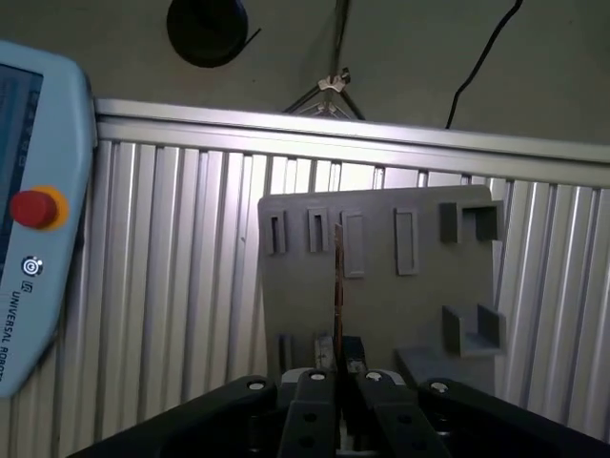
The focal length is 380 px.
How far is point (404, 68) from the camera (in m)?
1.103
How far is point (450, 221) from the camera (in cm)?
31.1
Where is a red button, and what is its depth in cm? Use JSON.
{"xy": [32, 207], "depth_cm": 28.7}
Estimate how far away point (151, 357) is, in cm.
34.6
